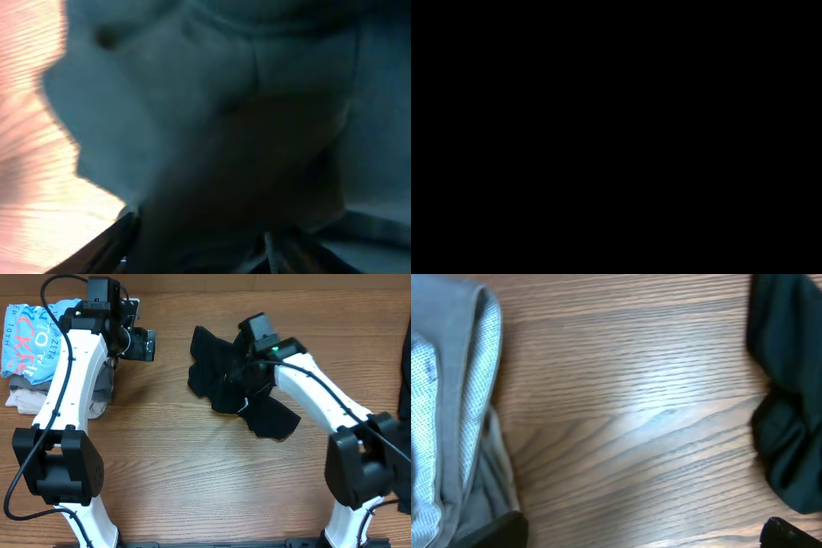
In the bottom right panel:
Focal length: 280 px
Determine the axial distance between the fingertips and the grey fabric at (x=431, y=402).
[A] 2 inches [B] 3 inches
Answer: B
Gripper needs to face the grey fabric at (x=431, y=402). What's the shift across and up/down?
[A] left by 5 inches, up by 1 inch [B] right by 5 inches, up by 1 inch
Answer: A
